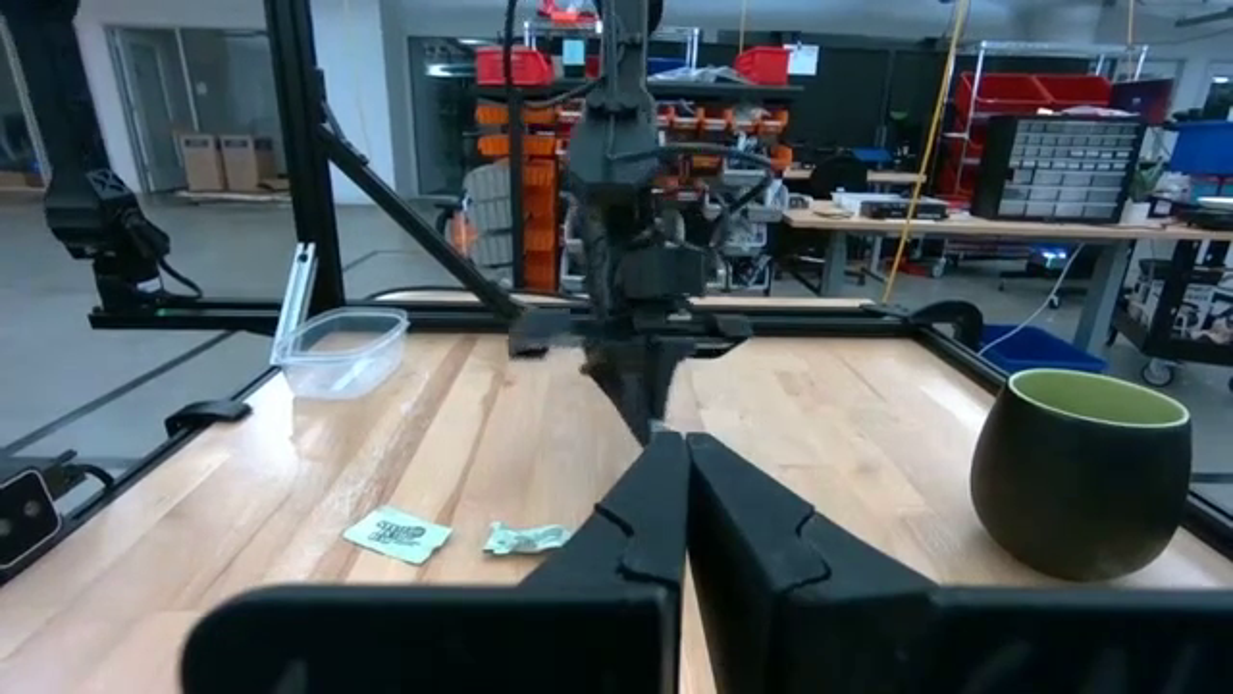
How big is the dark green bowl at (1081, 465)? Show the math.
Physical size ≈ 12.4 cm
Edges: (1056, 574), (1105, 376)
Size in pixels = √((1105 - 1056)² + (574 - 376)²) = 204 px
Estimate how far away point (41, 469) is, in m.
0.365
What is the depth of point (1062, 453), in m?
0.337
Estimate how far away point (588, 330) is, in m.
0.428
